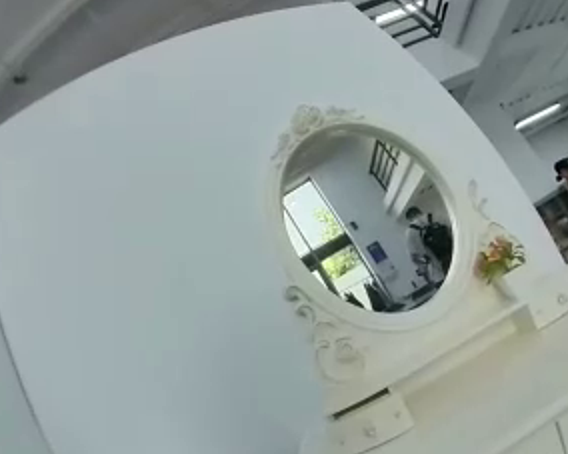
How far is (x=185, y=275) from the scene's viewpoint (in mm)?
912

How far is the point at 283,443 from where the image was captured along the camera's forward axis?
71.6 centimetres

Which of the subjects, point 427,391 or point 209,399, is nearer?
point 427,391

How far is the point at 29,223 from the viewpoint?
1.108 m

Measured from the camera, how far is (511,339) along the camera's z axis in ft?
2.134

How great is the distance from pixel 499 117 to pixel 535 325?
14.955ft

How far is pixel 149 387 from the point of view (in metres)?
0.820

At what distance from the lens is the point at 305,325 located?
2.681 feet

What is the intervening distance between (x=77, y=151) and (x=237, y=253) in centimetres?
88.1

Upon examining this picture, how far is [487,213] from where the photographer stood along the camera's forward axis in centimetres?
79.6

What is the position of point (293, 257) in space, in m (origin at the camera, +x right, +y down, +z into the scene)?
(0.025, 0.081, 0.836)

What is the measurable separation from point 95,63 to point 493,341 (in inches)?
221.47

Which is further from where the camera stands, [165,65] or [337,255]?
[165,65]

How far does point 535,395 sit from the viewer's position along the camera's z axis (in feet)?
1.239

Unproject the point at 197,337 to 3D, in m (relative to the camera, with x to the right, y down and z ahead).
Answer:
(-0.267, 0.327, 0.848)

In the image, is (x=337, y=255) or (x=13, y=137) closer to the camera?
(x=337, y=255)

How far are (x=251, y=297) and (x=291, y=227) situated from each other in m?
0.237
